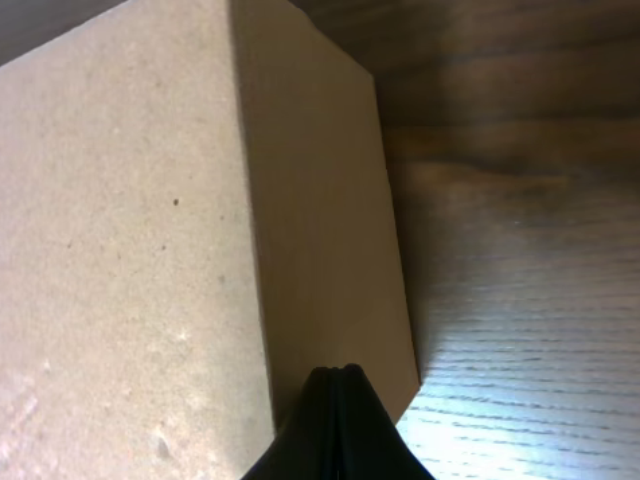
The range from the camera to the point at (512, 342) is 0.163 m.
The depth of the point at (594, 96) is 0.146 m.
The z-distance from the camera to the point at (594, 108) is 0.147 m.
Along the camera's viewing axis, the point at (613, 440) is 0.149 m out.
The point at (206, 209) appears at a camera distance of 0.098 m.
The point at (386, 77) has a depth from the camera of 0.180 m.
